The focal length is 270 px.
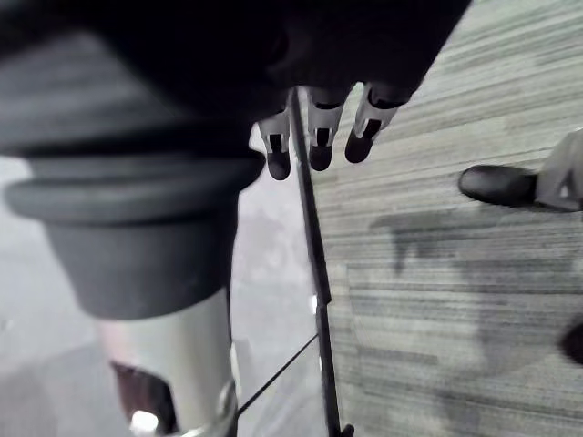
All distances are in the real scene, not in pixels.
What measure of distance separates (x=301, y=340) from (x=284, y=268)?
7.54 inches

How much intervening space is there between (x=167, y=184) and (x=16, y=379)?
32.6cm

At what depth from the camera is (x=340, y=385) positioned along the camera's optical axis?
2.395 feet

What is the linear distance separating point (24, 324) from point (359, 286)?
2.018 feet

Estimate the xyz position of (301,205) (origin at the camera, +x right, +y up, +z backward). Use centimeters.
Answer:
(4.7, 6.1, -76.5)

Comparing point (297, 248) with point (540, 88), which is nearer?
point (540, 88)

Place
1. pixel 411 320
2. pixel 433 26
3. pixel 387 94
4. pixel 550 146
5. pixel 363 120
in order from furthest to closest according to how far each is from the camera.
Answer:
1. pixel 411 320
2. pixel 550 146
3. pixel 363 120
4. pixel 387 94
5. pixel 433 26

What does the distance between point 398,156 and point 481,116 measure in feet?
0.539

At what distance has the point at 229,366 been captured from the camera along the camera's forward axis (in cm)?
7.8

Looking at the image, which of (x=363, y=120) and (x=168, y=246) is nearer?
(x=168, y=246)

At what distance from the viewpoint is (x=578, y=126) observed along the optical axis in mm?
474

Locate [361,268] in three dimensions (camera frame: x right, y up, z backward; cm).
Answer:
(19.1, -10.2, -68.4)

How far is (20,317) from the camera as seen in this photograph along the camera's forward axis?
0.252 metres

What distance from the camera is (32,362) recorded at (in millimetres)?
255

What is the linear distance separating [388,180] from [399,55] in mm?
622

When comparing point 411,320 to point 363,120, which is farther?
point 411,320

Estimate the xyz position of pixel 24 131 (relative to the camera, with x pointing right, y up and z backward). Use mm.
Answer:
(-42, 15, -44)

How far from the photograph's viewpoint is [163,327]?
62mm

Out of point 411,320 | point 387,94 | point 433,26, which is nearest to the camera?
point 433,26

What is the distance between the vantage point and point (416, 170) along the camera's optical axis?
1.997 ft

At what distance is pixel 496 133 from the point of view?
1.757 feet

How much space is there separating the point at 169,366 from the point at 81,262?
31mm

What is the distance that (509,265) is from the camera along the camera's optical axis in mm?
532
